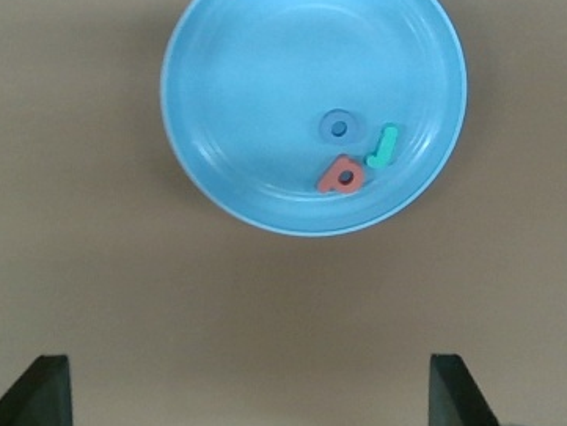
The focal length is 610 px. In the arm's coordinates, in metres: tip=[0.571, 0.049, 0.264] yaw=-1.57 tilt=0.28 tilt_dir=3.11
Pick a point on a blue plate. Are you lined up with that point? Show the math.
Blue plate: pixel (314, 76)
Spot straight below the gripper: (277, 86)
Offset right in the picture: about 0.026 m
Offset up in the picture: about 0.006 m
Picture right, in the arm's axes = (cos(yaw), sin(yaw)) = (cos(-1.57), sin(-1.57)) = (0.001, -1.000)
Picture up, in the arm's axes = (-sin(yaw), cos(yaw)) = (1.000, 0.001)
Move = offset right * picture right + offset up * picture up = 0.026 * (0.001, -1.000) + 0.006 * (1.000, 0.001) = (0.006, -0.026) m
Target = tip + move = (0.571, 0.049) + (0.006, -0.026) = (0.577, 0.023) m
Length of the move = sqrt(0.006^2 + (-0.026)^2) = 0.027 m
Lined up (within 0.02 m)? 0.027 >= 0.02, so no
